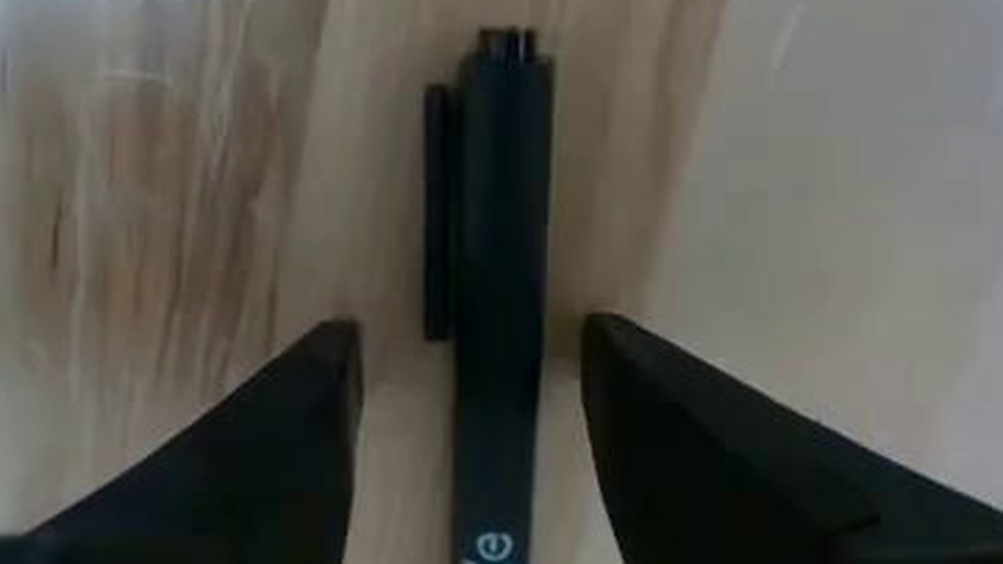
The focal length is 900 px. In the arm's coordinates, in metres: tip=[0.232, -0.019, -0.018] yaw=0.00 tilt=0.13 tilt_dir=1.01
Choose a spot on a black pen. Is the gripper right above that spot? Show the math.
Black pen: pixel (495, 332)
Where the gripper would land: (461, 358)
Gap right in the image ~ 0.002 m
Gap up in the image ~ 0.007 m
Image right, in the arm's axes = (cos(yaw), sin(yaw)) = (cos(0.00), sin(0.00)) = (1.000, 0.000)
Image up, in the arm's axes = (-sin(yaw), cos(yaw)) = (0.000, 1.000)
Move = gap right * image right + gap up * image up = 0.002 * (1.000, 0.000) + 0.007 * (0.000, 1.000) = (0.002, 0.007) m
New position = tip + move = (0.232, -0.019) + (0.002, 0.007) = (0.234, -0.012) m
Distance to move = sqrt(0.002**2 + 0.007**2) = 0.007 m
Lined up (within 0.02 m)? 0.007 < 0.02, so yes
